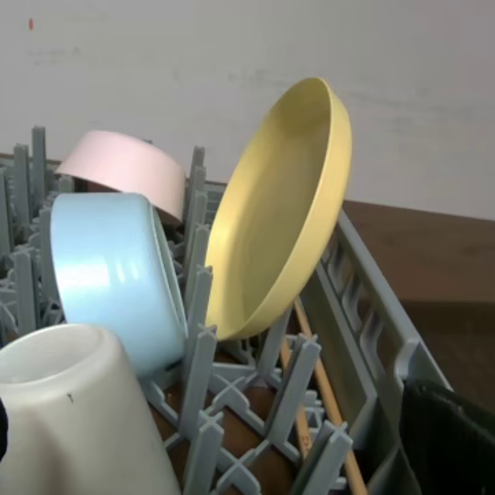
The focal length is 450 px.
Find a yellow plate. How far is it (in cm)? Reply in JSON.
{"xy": [285, 190], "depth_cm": 31.0}
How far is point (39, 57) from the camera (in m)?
0.540
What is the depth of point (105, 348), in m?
0.173
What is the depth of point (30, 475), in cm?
15.1
